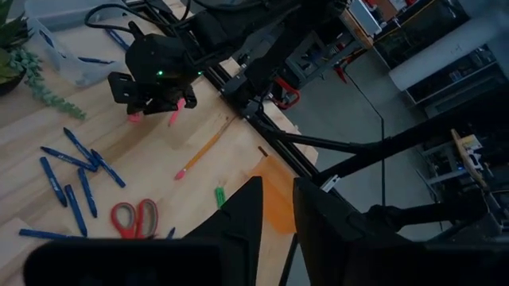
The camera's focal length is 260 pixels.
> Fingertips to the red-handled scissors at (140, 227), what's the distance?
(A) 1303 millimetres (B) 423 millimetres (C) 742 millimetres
B
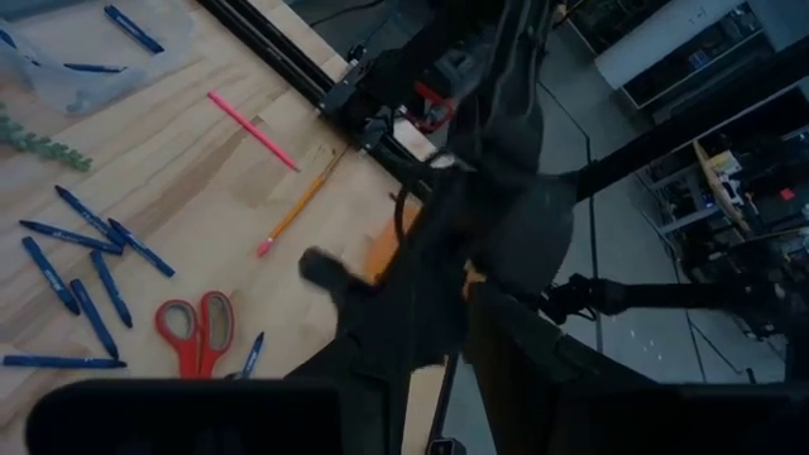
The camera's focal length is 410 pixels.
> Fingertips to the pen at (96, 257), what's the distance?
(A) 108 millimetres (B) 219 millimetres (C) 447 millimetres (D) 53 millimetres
C
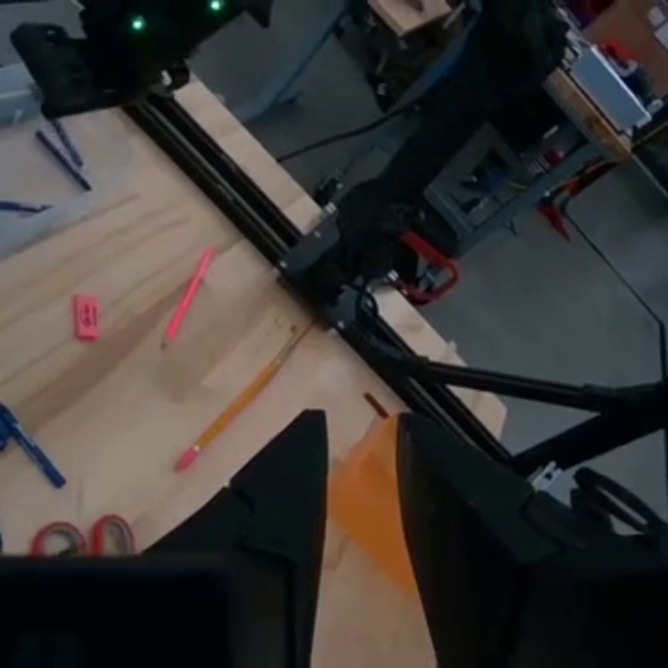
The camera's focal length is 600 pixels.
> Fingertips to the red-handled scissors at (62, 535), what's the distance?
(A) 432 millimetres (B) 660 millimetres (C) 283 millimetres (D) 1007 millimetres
A
